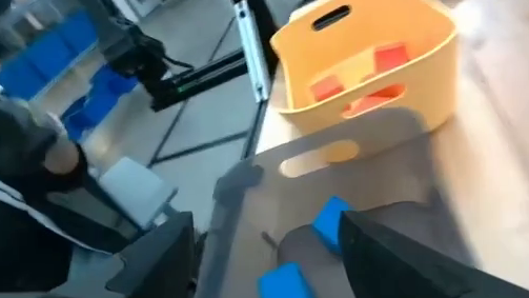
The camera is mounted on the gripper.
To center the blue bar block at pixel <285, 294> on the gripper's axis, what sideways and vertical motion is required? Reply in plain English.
1.0 in right and 4.0 in down to line up with the blue bar block at pixel <285, 294>.

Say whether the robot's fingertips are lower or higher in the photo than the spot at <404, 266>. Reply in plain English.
In the photo, the robot's fingertips appear higher than the spot at <404, 266>.

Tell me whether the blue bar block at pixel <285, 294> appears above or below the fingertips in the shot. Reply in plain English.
The blue bar block at pixel <285, 294> appears below the fingertips in the shot.

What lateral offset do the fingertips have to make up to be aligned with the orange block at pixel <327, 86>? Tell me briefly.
3.5 in right, more or less.

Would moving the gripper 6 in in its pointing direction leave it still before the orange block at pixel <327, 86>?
Yep.

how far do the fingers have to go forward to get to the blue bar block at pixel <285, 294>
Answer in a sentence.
The blue bar block at pixel <285, 294> is 3.3 in ahead.

